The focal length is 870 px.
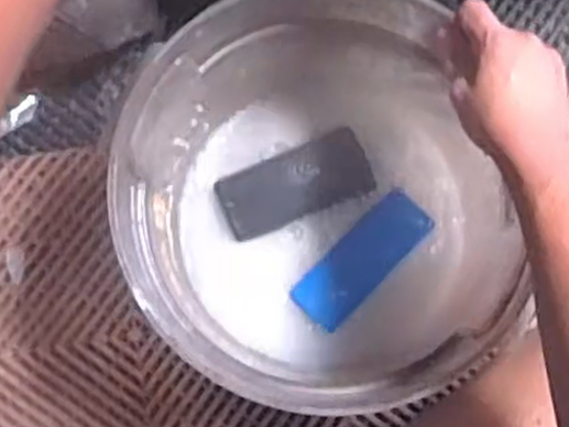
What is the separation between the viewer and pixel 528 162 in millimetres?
546

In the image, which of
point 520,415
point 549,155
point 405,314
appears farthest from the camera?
point 405,314

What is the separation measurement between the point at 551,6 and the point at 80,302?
591 mm

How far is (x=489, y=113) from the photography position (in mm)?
573

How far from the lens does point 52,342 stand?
87.7 centimetres

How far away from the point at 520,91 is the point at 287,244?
296 millimetres

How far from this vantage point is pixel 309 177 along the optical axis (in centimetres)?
80.1

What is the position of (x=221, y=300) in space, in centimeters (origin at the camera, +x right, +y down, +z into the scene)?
(-5.6, 8.0, 79.5)

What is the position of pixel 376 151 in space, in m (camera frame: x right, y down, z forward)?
(0.090, -0.060, 0.831)

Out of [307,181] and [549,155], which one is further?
[307,181]

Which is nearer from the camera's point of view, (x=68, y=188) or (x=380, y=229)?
(x=380, y=229)

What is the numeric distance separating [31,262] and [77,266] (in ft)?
0.15

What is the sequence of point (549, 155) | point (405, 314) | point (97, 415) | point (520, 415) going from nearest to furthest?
point (549, 155)
point (520, 415)
point (405, 314)
point (97, 415)

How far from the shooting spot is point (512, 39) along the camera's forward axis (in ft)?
1.93

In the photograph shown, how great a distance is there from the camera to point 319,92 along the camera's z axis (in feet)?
2.69

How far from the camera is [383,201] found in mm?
806

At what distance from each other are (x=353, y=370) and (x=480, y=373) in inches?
5.55

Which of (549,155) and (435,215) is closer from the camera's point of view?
(549,155)

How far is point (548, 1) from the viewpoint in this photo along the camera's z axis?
0.94 m

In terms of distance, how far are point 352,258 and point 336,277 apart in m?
0.02

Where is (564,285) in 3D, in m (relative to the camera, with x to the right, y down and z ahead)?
(0.162, 0.042, 0.497)

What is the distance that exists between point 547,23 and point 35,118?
557 millimetres

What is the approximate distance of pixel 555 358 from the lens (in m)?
0.49
